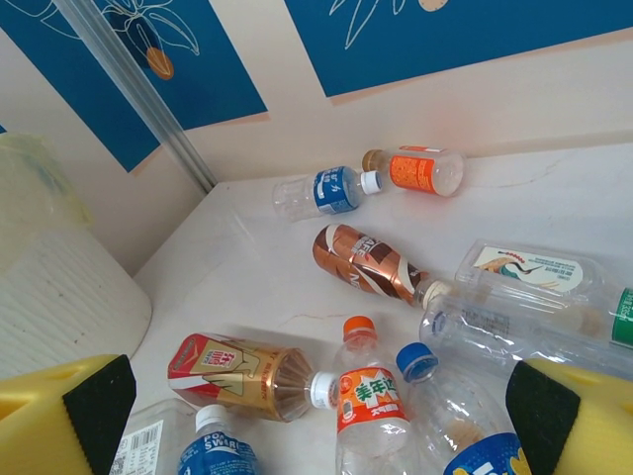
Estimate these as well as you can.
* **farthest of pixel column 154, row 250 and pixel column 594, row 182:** pixel column 154, row 250
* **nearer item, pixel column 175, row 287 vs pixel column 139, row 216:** pixel column 175, row 287
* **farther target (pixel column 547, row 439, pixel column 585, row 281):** pixel column 585, row 281
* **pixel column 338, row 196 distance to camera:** 54 cm
